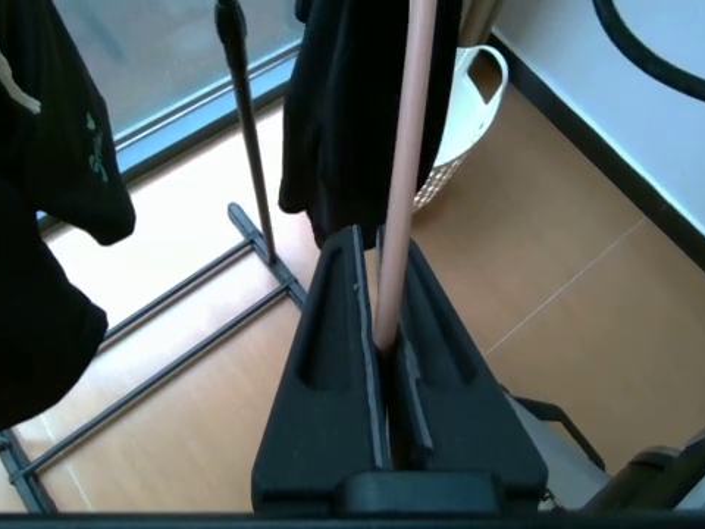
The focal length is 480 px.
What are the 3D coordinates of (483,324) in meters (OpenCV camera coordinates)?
(0.347, 0.158, 1.285)

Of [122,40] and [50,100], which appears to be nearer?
[50,100]

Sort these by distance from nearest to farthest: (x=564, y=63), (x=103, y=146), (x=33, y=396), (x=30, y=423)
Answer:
(x=33, y=396) < (x=103, y=146) < (x=30, y=423) < (x=564, y=63)

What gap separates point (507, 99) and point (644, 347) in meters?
0.86

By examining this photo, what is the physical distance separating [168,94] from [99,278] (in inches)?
22.35

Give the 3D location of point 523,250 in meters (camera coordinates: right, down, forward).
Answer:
(0.483, -0.040, 1.374)

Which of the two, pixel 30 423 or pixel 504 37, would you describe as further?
pixel 504 37

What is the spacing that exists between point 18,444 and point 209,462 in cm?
45.6

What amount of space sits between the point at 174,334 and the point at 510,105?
125.0 centimetres

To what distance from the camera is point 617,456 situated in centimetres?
119.1

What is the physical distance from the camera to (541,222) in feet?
4.64

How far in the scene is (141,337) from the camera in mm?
1192

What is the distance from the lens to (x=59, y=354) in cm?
50.6

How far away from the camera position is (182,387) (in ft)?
3.81

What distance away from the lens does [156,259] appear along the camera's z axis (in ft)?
4.18

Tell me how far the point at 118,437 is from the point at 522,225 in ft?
3.97

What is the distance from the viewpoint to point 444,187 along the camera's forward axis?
1432 millimetres

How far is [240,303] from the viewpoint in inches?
48.99

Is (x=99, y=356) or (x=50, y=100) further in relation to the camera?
(x=99, y=356)

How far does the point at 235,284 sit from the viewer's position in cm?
126.3

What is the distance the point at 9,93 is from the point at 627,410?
4.607 ft

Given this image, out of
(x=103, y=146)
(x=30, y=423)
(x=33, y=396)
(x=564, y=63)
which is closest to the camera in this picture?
(x=33, y=396)

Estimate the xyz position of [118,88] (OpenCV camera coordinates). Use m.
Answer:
(-0.631, -0.473, 1.250)
